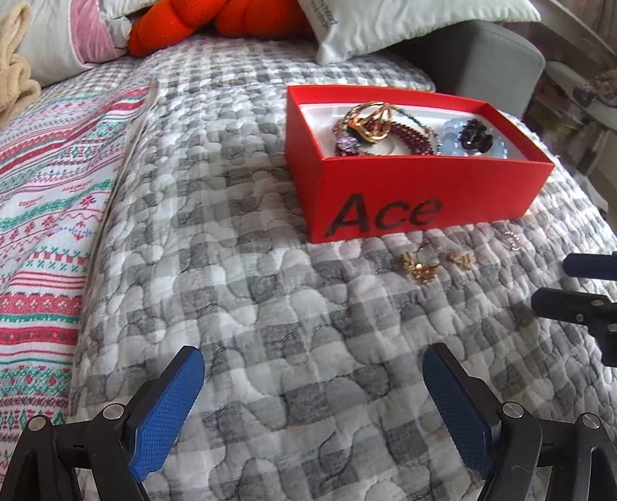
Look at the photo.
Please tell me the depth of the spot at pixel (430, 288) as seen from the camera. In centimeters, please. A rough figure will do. 16 cm
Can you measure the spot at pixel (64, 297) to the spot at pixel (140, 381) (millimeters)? 144 mm
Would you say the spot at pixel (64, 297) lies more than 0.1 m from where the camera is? yep
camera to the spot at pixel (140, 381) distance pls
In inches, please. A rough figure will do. 5 in
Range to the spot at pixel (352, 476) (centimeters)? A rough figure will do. 9 cm
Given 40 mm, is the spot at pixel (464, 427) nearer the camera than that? nope
